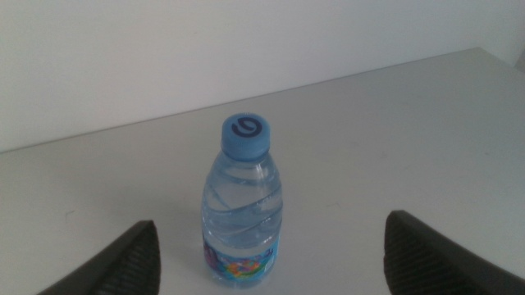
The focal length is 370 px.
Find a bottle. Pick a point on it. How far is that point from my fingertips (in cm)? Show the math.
Where the fingertips would meet: pixel (275, 243), depth: about 11.9 cm
Bottle: pixel (244, 204), depth: about 26.0 cm
Forward = object depth - fingertip depth = 26.0 - 11.9 = 14.1 cm
Right of the fingertips: about -1.6 cm
Down from the fingertips: about 0.9 cm
Distance = sqrt(forward^2 + right^2 + down^2) = sqrt(14.1^2 + (-1.6)^2 + 0.9^2) = 14.2 cm
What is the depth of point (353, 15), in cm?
51.1
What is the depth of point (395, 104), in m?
0.556
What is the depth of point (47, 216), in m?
0.367
